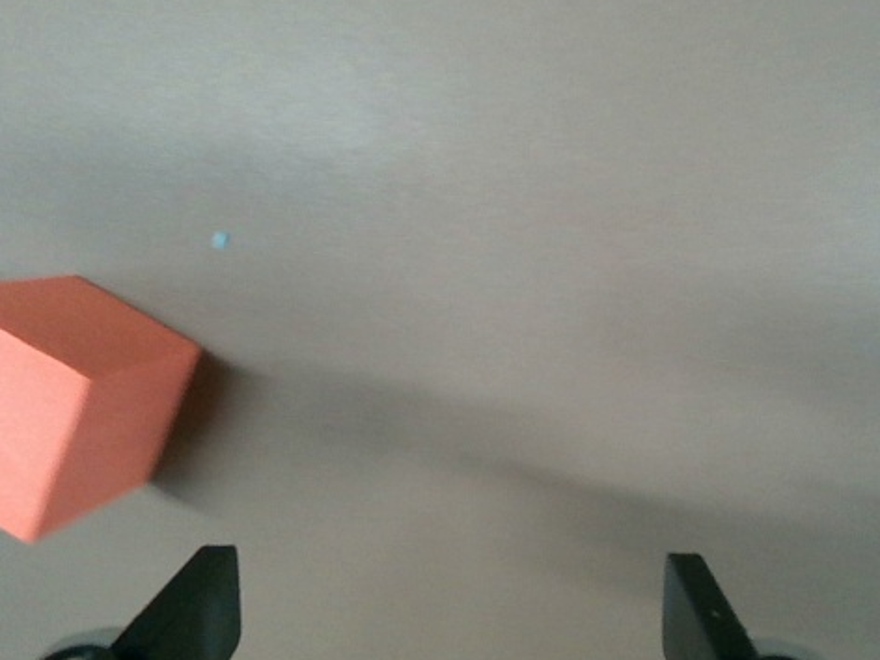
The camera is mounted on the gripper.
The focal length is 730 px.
Tell me how to nudge the arm so it's aiming right at the orange block located at (x=41, y=390).
(A) left by 13.1 cm; down by 3.4 cm
(B) right by 13.1 cm; down by 3.4 cm
(C) right by 13.1 cm; up by 3.4 cm
(D) left by 13.1 cm; up by 3.4 cm
=> D
How far ahead of the fingertips, in the direction they point, is the orange block located at (x=41, y=390)?
(A) 21.2 cm
(B) 6.1 cm
(C) 39.6 cm
(D) 11.4 cm
=> B
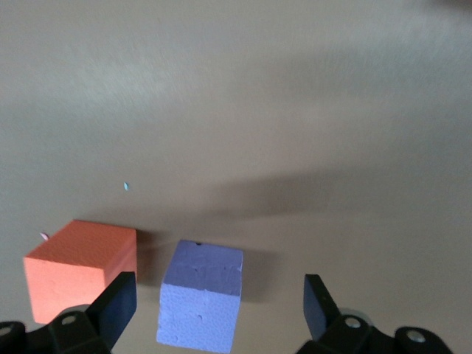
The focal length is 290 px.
How far ahead of the fingertips, in the direction they point, is the orange block located at (x=69, y=269)?
(A) 20.8 cm
(B) 4.3 cm
(C) 12.3 cm
(D) 7.3 cm
=> B
